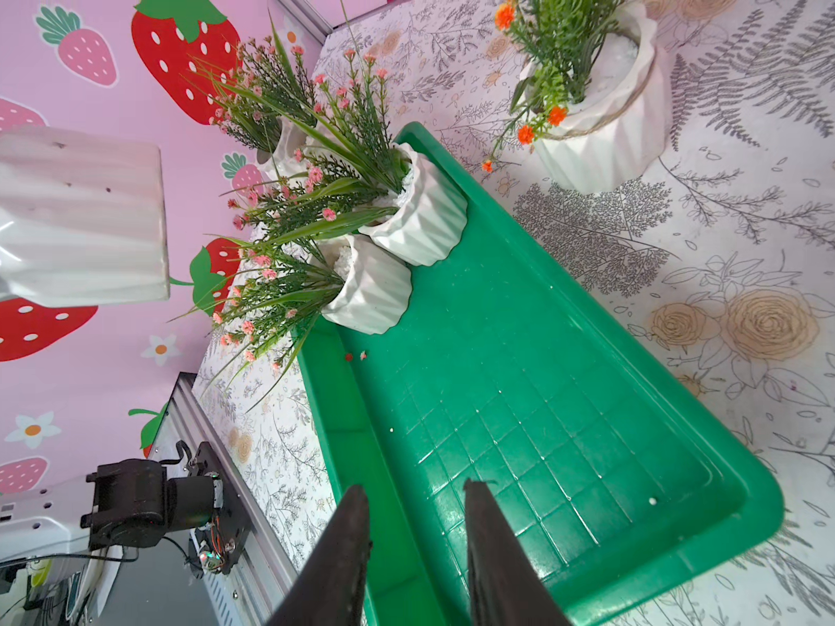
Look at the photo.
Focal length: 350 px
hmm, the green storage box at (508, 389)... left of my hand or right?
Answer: Right, judging by the image.
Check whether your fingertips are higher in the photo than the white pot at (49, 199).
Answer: No.
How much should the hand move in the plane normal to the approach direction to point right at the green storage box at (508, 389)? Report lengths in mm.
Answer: Move the gripper 75 mm right and 96 mm down.
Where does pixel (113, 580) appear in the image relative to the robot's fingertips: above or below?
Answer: In the image, pixel (113, 580) is below the robot's fingertips.
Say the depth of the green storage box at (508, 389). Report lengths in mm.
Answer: 286 mm or so.
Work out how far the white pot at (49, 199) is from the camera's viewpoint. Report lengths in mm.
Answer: It's about 163 mm away.
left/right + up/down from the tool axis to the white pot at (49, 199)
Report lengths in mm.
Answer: Adjust 171 mm left and 57 mm up.
